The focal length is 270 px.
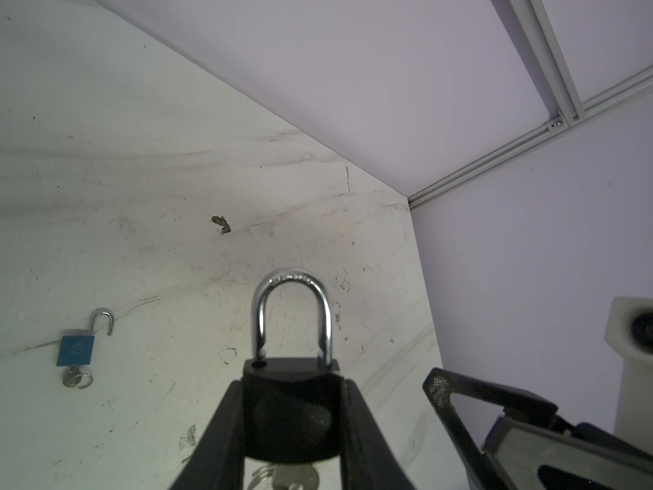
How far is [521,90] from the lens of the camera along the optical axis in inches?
24.22

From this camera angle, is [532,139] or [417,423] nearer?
[417,423]

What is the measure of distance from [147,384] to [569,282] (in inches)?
30.34

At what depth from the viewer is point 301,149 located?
587 millimetres

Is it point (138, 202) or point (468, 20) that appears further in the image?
point (468, 20)

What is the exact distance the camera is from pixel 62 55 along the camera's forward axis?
0.304 meters

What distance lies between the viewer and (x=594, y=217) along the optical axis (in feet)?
2.050

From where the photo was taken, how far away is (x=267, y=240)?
0.441 meters

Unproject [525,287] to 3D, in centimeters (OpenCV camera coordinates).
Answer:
(43.8, 8.8, 67.6)

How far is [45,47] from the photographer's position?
0.960 ft

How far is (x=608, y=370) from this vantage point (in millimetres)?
566

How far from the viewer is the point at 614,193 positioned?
613 mm

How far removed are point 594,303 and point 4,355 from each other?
874 mm

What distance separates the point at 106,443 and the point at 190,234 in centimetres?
21.9

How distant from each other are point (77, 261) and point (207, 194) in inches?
6.97

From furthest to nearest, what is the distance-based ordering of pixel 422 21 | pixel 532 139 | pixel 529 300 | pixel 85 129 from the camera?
pixel 532 139 > pixel 529 300 > pixel 422 21 > pixel 85 129

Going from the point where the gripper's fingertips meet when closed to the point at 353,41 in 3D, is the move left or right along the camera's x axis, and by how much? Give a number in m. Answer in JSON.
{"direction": "right", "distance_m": 0.056}

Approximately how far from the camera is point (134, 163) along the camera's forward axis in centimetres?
32.7

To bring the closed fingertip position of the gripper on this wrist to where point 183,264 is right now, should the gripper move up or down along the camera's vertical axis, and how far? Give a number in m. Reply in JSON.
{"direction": "up", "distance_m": 0.026}

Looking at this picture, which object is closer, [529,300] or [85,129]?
[85,129]

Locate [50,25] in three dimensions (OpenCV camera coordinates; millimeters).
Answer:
(-350, -260, 305)

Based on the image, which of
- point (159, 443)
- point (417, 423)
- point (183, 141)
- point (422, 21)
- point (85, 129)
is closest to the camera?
point (159, 443)

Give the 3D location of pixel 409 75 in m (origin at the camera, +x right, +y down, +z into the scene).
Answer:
(0.155, -0.307, 0.551)

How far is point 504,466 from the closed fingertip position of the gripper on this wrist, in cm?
9.0

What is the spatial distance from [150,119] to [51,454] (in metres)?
0.368

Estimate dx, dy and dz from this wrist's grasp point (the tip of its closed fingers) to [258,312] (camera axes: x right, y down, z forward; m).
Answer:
(-0.012, -0.028, 0.000)

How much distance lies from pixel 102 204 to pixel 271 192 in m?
0.255
